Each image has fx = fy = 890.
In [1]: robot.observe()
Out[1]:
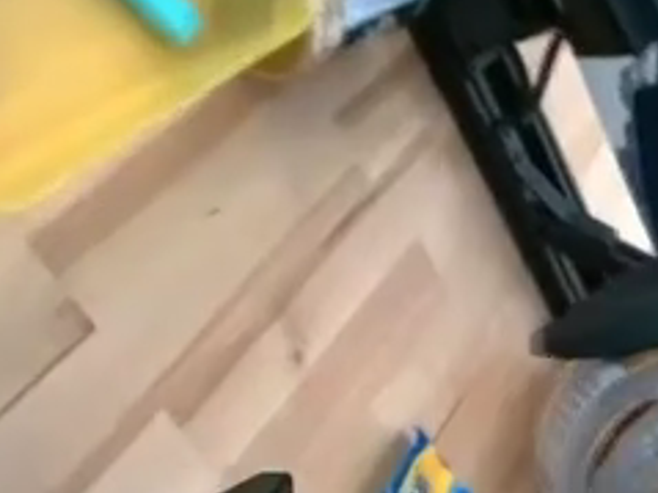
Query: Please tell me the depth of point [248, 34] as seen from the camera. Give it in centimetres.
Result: Point [248, 34] sits 40.7 cm from the camera.
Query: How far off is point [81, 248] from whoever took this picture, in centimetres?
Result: The image puts point [81, 248] at a depth of 37.9 cm.
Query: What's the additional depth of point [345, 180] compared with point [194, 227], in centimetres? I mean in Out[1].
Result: The extra depth of point [345, 180] over point [194, 227] is 7.6 cm.
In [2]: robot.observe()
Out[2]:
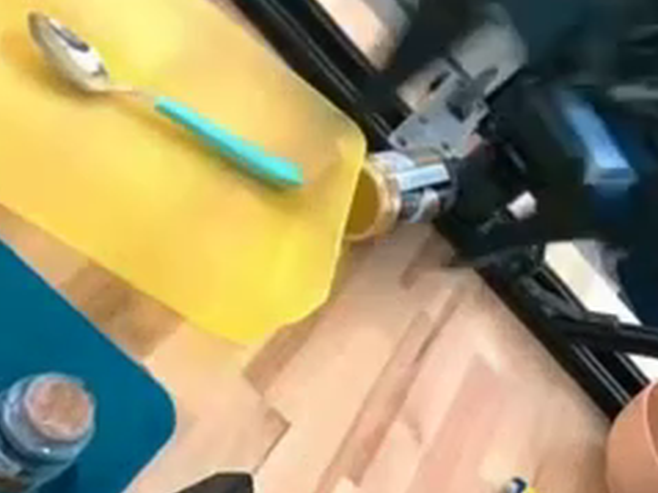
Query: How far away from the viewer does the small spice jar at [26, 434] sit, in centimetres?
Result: Seen from the camera, the small spice jar at [26, 434] lies at a depth of 37.8 cm.
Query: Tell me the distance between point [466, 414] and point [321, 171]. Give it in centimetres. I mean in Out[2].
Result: A straight line from point [466, 414] to point [321, 171] would be 20.5 cm long.
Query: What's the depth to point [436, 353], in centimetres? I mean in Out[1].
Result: The depth of point [436, 353] is 52.5 cm.
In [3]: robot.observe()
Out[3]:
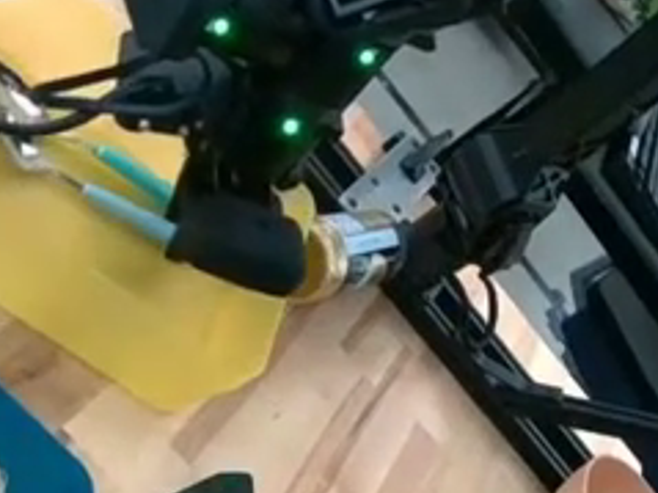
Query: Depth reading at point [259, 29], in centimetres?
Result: The camera depth at point [259, 29] is 43.4 cm.
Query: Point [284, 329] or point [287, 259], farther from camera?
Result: Between point [284, 329] and point [287, 259], the one lying at greater depth is point [284, 329].
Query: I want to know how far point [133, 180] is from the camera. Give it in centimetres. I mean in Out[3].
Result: Point [133, 180] has a depth from the camera of 60.1 cm.
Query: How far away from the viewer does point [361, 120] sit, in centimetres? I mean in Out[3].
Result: The distance from the camera to point [361, 120] is 88.3 cm.
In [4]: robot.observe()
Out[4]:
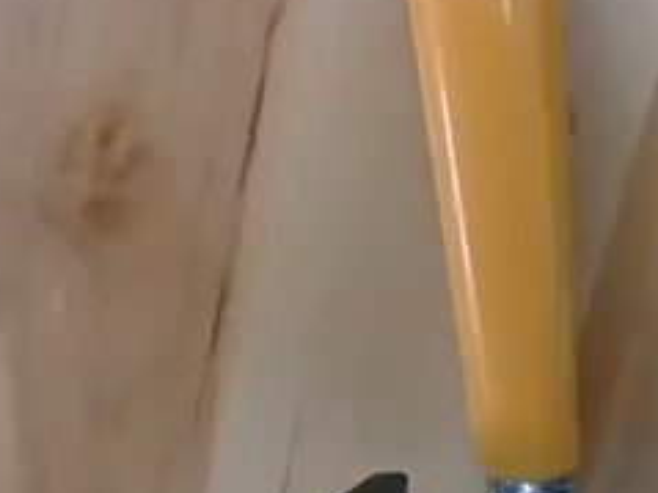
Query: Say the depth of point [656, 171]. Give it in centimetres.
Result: Point [656, 171] has a depth from the camera of 11.1 cm.
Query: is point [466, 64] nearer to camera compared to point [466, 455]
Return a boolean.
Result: True
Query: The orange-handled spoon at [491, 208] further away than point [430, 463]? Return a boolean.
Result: False
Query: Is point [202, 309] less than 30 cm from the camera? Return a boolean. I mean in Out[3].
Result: False
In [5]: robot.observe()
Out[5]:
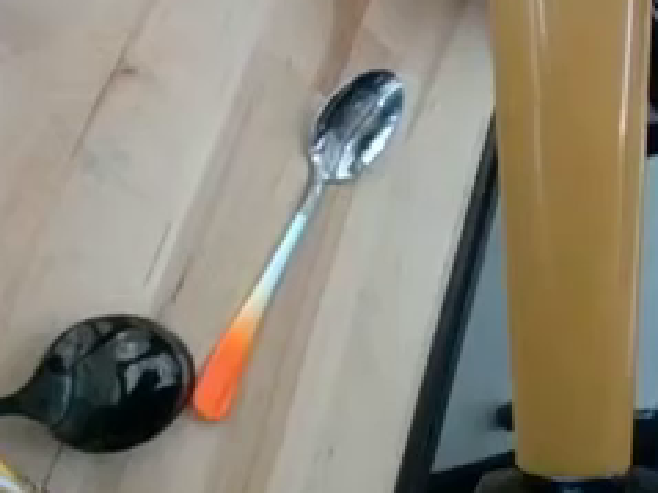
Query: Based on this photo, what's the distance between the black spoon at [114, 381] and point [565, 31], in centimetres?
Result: The Euclidean distance from the black spoon at [114, 381] to point [565, 31] measures 24.6 cm.
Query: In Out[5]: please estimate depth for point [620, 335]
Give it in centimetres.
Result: The distance between the lens and point [620, 335] is 9.0 cm.
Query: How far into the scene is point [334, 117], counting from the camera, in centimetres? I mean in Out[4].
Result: The z-distance from the camera to point [334, 117] is 11.5 cm.
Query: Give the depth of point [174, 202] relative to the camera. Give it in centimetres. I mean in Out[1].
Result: Point [174, 202] appears at a camera distance of 41.4 cm.
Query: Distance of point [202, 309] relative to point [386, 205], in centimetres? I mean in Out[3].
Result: As the crow flies, point [386, 205] to point [202, 309] is 25.1 cm.
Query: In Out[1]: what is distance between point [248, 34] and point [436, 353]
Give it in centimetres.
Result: The segment joining point [248, 34] and point [436, 353] has a length of 21.6 cm.
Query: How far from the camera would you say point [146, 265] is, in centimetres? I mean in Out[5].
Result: The range from the camera to point [146, 265] is 33.7 cm.
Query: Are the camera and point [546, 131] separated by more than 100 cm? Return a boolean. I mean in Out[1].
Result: False
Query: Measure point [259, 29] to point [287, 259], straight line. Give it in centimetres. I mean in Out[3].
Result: Going straight from point [259, 29] to point [287, 259] covers 12.2 cm.
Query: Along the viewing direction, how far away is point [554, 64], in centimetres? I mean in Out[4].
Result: The z-distance from the camera to point [554, 64] is 9.8 cm.
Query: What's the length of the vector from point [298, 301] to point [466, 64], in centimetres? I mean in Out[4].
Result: Going straight from point [298, 301] to point [466, 64] covers 3.9 cm.
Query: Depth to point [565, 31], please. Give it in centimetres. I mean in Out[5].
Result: The camera is separated from point [565, 31] by 8.6 cm.
